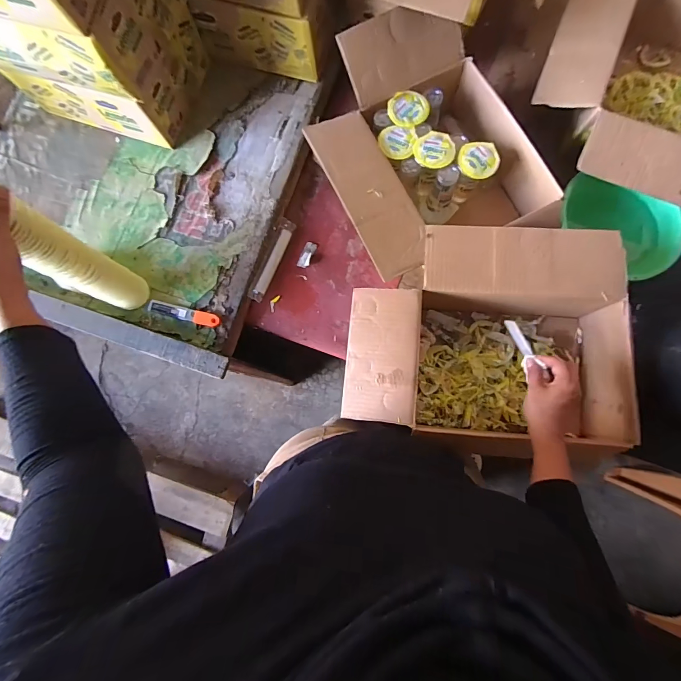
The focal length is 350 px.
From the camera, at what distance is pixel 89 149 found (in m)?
0.783

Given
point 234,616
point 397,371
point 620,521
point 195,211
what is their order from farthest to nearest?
point 620,521 > point 195,211 > point 397,371 > point 234,616

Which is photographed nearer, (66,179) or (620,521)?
(66,179)

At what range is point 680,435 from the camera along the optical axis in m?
0.688

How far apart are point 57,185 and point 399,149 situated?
0.745 metres

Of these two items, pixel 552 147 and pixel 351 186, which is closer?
pixel 351 186

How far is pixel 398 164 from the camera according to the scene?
0.659 meters

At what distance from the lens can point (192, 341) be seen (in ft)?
2.267

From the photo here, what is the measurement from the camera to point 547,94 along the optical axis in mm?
656

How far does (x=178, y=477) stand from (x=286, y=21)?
4.726 feet

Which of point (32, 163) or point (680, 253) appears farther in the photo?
point (32, 163)

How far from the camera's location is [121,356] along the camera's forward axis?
139.9 cm

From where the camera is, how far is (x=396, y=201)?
2.057 ft

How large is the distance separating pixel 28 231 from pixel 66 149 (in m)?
0.485

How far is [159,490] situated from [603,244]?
1434mm

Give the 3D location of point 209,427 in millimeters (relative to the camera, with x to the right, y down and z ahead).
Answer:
(-518, 343, 1390)

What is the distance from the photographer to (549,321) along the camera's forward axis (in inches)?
27.59

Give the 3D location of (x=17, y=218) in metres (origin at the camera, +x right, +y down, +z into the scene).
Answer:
(-0.407, -0.154, 0.443)

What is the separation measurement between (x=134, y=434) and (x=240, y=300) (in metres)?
1.004

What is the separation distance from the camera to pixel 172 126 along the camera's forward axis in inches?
29.60

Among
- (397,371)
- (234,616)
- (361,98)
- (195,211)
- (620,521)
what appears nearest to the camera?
(234,616)

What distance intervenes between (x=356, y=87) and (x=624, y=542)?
1654 millimetres

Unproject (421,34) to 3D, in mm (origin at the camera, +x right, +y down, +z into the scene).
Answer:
(145, -549, 630)
